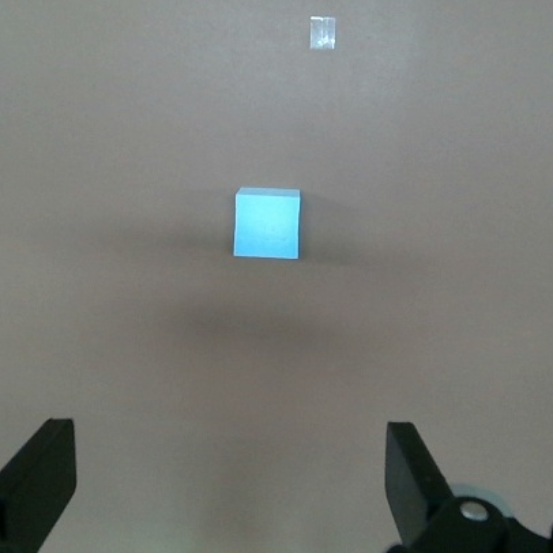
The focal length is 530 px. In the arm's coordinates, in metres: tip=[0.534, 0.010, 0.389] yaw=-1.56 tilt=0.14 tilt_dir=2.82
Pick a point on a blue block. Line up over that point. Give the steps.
Blue block: at (266, 211)
Spot straight below the gripper: (270, 218)
Error right in the image: about -0.004 m
Error up in the image: about 0.006 m
Image right, in the arm's axes = (cos(yaw), sin(yaw)) = (cos(-1.56), sin(-1.56)) = (0.011, -1.000)
Image up, in the arm's axes = (-sin(yaw), cos(yaw)) = (1.000, 0.011)
Move = error right * image right + error up * image up = -0.004 * (0.011, -1.000) + 0.006 * (1.000, 0.011) = (0.006, 0.004) m
Goal = tip + move = (0.534, 0.010) + (0.006, 0.004) = (0.540, 0.014) m
Length of the move = sqrt(0.006^2 + 0.004^2) = 0.007 m
Lined up before the move (within 0.02 m)? 0.007 < 0.02, so yes
